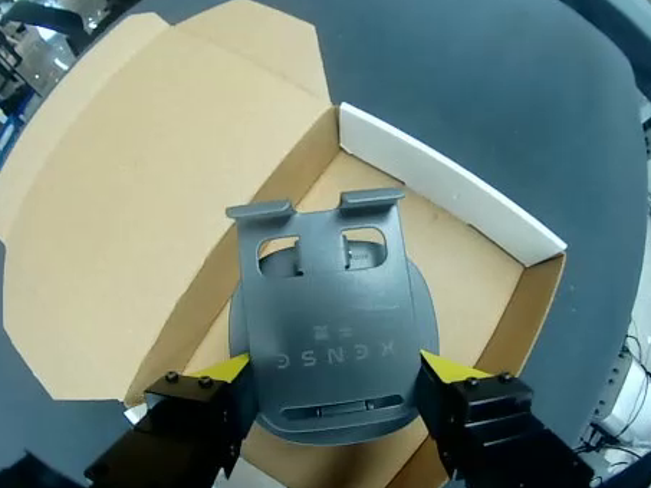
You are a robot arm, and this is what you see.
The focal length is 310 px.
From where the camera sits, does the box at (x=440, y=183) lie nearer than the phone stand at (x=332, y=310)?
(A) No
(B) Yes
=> A
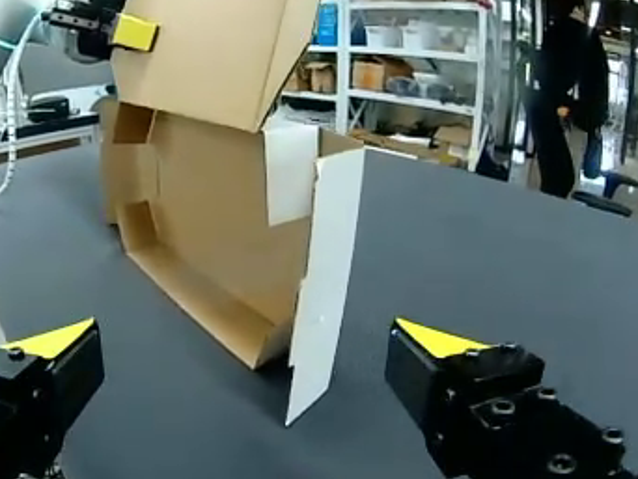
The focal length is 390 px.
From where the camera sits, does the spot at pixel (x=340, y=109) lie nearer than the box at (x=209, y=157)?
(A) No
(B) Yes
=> A
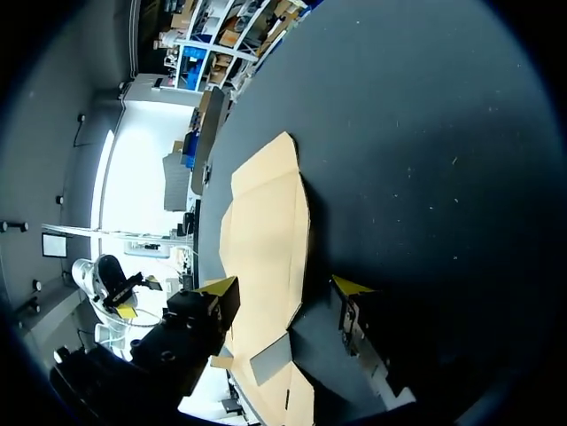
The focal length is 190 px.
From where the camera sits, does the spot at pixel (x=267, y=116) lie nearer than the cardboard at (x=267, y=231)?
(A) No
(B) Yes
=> A
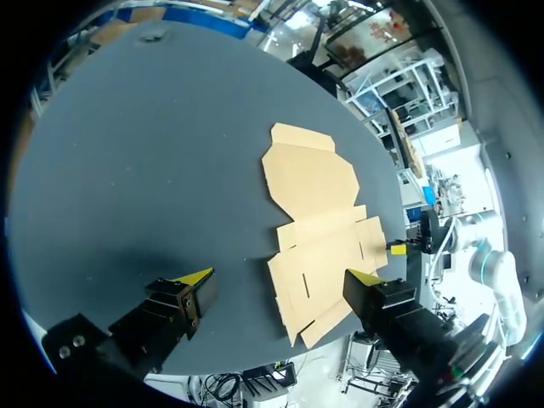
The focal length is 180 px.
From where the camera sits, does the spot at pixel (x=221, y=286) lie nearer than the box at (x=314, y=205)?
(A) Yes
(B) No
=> A
